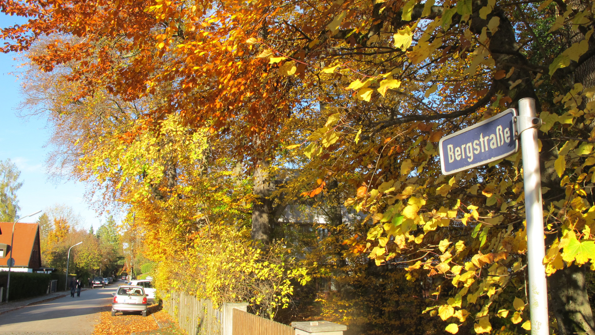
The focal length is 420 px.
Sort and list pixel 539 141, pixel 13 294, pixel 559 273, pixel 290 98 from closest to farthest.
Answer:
pixel 539 141
pixel 559 273
pixel 290 98
pixel 13 294

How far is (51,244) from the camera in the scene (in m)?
69.0

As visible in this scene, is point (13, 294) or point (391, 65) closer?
point (391, 65)

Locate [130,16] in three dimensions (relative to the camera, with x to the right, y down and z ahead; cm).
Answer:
(-335, -303, 844)

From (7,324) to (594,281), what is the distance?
2054 cm

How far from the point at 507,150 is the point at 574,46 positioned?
1.50 meters

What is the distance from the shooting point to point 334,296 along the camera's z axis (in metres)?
13.3

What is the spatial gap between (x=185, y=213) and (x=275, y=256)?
6.87 metres

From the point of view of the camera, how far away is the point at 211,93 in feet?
24.1

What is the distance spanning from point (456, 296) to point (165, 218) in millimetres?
15467

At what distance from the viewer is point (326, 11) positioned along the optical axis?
5243mm

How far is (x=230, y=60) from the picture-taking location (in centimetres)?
611

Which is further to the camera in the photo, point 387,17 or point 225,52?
point 225,52

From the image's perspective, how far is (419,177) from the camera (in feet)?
18.7

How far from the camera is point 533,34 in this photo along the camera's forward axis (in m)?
4.19

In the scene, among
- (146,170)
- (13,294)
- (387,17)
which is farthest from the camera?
(13,294)

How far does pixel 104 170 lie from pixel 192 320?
663 cm

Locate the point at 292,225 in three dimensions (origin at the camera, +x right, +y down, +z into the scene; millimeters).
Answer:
(-226, 2888, 20889)

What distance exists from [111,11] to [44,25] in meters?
2.60

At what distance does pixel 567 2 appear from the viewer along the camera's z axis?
5038mm

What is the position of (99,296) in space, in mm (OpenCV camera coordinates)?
(-18927, 12354, 40098)

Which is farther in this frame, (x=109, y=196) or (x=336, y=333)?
(x=109, y=196)

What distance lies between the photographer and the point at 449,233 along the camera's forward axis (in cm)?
600
